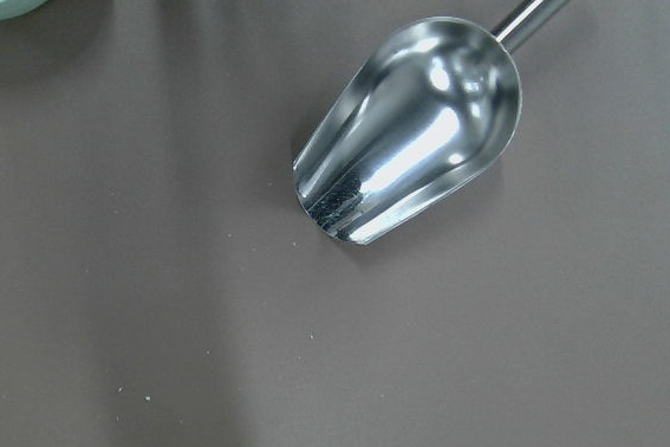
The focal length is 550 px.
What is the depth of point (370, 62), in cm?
33.1
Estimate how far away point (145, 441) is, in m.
0.372
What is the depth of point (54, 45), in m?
0.365
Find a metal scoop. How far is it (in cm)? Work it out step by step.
Position in the image: (415, 127)
Opposite edges: (380, 49), (493, 161)
Size in the image = √((493 − 380)² + (161 − 49)²) = 159 px
Real size ≈ 9.7 cm
Distance = focal length × real size / size in the image = 550 × 9.7 / 159 = 33.6 cm
